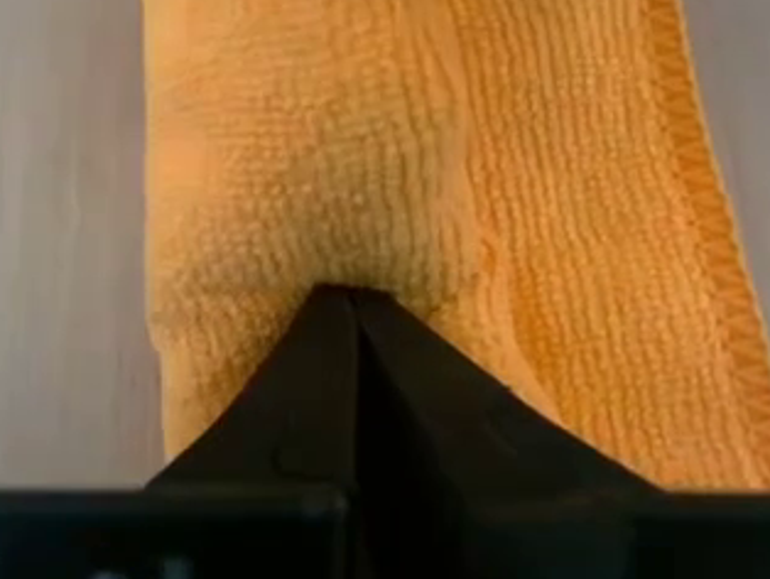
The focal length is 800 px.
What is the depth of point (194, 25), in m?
0.106
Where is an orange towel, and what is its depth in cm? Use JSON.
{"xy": [425, 141], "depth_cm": 9.8}
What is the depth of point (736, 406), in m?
0.106
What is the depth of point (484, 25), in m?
0.119
